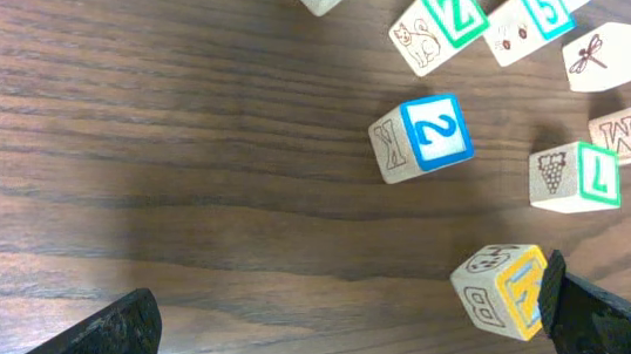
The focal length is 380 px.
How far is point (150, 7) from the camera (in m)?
0.156
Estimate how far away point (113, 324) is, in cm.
7.5
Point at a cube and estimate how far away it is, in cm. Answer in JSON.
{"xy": [497, 279], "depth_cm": 15.8}
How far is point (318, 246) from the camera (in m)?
0.164
